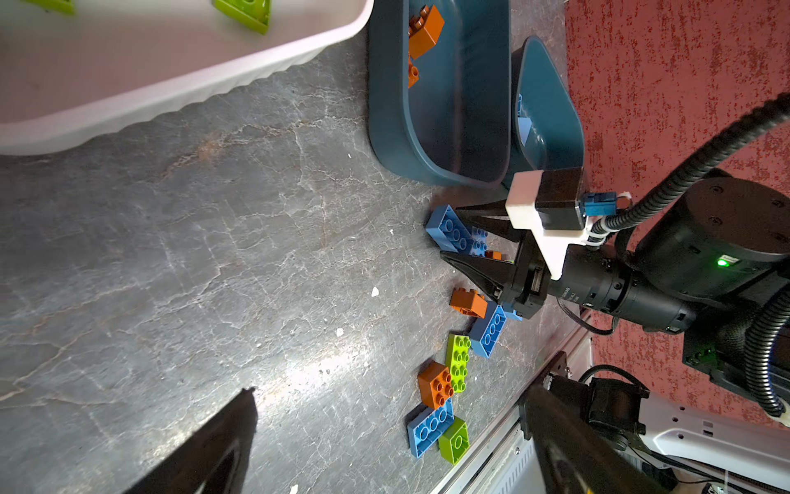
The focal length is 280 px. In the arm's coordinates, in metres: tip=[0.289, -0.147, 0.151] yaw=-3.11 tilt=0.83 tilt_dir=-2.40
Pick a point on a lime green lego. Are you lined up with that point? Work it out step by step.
Lime green lego: at (454, 441)
Going straight down, the gripper lands at: (262, 326)
Offset right in the image ≈ 0.205 m
Offset up in the image ≈ -0.152 m
Image right, in the arm's axes = (cos(yaw), sin(yaw)) = (cos(-3.11), sin(-3.11)) = (-1.000, -0.032)
Image up, in the arm's axes = (-sin(yaw), cos(yaw)) = (0.032, -1.000)
Move = offset right × image right + offset up × image up = 0.205 × (-1.000, -0.032) + (-0.152) × (0.032, -1.000) = (-0.210, 0.145) m
Target = tip + move = (0.289, -0.147) + (-0.210, 0.145) = (0.079, -0.002) m
Distance to move = √((-0.210)² + 0.145²) = 0.255 m
Lined up (within 0.02 m)? 0.255 ≥ 0.02, so no
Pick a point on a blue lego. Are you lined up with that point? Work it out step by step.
Blue lego: at (432, 422)
Going straight down, the gripper lands at: (262, 326)
Offset right in the image ≈ 0.183 m
Offset up in the image ≈ -0.130 m
Image right, in the arm's axes = (cos(yaw), sin(yaw)) = (cos(-3.11), sin(-3.11)) = (-1.000, -0.032)
Image up, in the arm's axes = (-sin(yaw), cos(yaw)) = (0.032, -1.000)
Move = offset right × image right + offset up × image up = 0.183 × (-1.000, -0.032) + (-0.130) × (0.032, -1.000) = (-0.187, 0.124) m
Target = tip + move = (0.289, -0.147) + (-0.187, 0.124) = (0.102, -0.023) m
Distance to move = √((-0.187)² + 0.124²) = 0.224 m
Lined up (within 0.02 m)? 0.224 ≥ 0.02, so no
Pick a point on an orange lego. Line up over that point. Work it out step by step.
Orange lego: at (434, 379)
Going straight down, the gripper lands at: (262, 326)
Offset right in the image ≈ 0.172 m
Offset up in the image ≈ -0.077 m
Image right, in the arm's axes = (cos(yaw), sin(yaw)) = (cos(-3.11), sin(-3.11)) = (-1.000, -0.032)
Image up, in the arm's axes = (-sin(yaw), cos(yaw)) = (0.032, -1.000)
Move = offset right × image right + offset up × image up = 0.172 × (-1.000, -0.032) + (-0.077) × (0.032, -1.000) = (-0.174, 0.071) m
Target = tip + move = (0.289, -0.147) + (-0.174, 0.071) = (0.115, -0.076) m
Distance to move = √((-0.174)² + 0.071²) = 0.188 m
Lined up before the move (within 0.02 m)? 0.188 ≥ 0.02, so no
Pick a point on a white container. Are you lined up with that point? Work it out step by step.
White container: at (100, 69)
Going straight down, the gripper lands at: (262, 326)
Offset right in the image ≈ -0.085 m
Offset up in the image ≈ 0.141 m
Image right, in the arm's axes = (cos(yaw), sin(yaw)) = (cos(-3.11), sin(-3.11)) = (-1.000, -0.032)
Image up, in the arm's axes = (-sin(yaw), cos(yaw)) = (0.032, -1.000)
Move = offset right × image right + offset up × image up = -0.085 × (-1.000, -0.032) + 0.141 × (0.032, -1.000) = (0.090, -0.138) m
Target = tip + move = (0.289, -0.147) + (0.090, -0.138) = (0.379, -0.285) m
Distance to move = √(0.090² + (-0.138)²) = 0.165 m
Lined up (within 0.02 m)? 0.165 ≥ 0.02, so no
